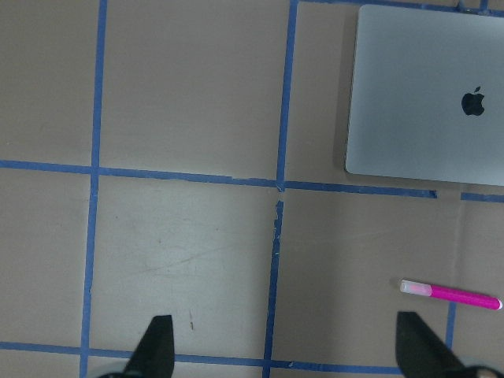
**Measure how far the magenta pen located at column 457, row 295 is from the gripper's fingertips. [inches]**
about 16.1 in

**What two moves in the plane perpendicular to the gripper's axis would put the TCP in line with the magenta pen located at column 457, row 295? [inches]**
9.9 in to the right, then 4.4 in down

